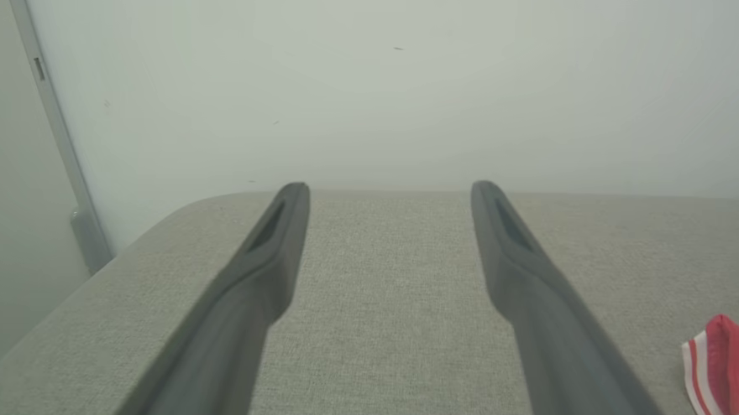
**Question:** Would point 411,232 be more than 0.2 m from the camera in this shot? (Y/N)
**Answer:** Y.

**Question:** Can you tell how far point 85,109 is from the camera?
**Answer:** 75.4 cm.

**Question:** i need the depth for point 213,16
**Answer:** 62.7 cm.

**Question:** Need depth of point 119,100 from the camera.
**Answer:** 73.1 cm.

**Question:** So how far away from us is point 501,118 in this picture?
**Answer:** 62.1 cm.

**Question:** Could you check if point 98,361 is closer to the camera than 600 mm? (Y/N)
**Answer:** Y.

